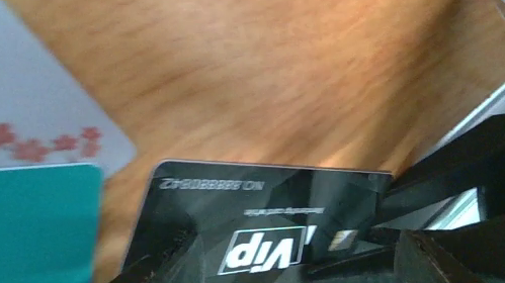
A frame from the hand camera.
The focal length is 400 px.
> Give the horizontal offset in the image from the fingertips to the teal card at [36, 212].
left 1.9 in
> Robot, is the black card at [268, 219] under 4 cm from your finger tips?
yes
